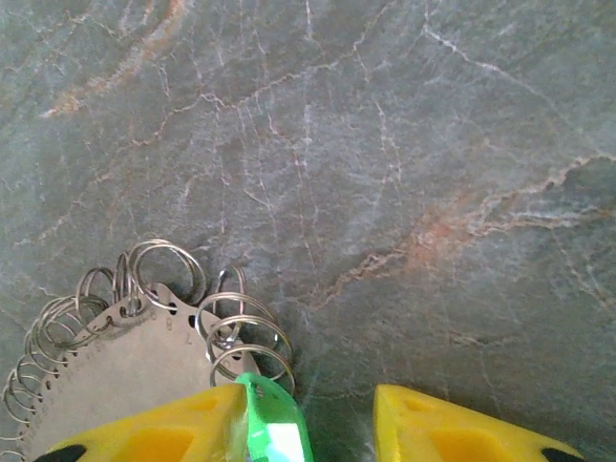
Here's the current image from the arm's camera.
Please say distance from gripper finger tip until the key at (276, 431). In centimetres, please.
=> 1.6 cm.
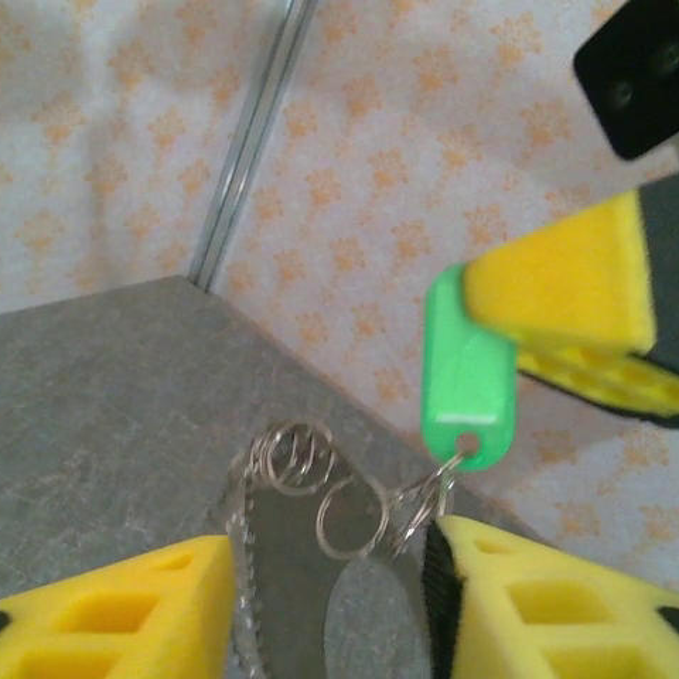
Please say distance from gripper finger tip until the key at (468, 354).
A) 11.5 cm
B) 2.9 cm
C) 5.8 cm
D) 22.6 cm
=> C)
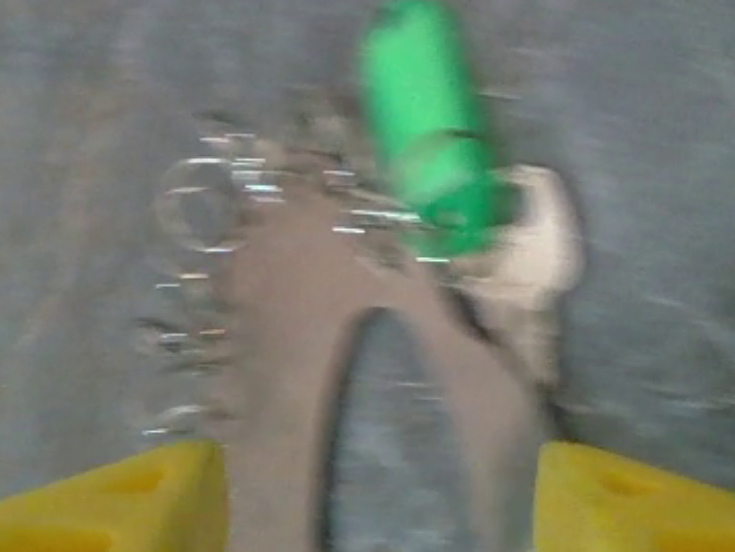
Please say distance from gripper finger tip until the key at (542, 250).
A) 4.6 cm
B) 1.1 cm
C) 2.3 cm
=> A)
